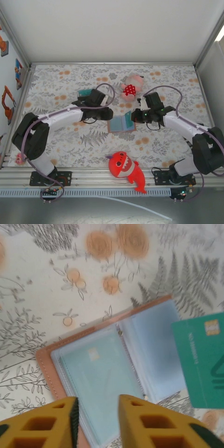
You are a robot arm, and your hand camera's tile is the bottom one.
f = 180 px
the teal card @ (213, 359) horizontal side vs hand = right
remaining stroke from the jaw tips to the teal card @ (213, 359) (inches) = 2
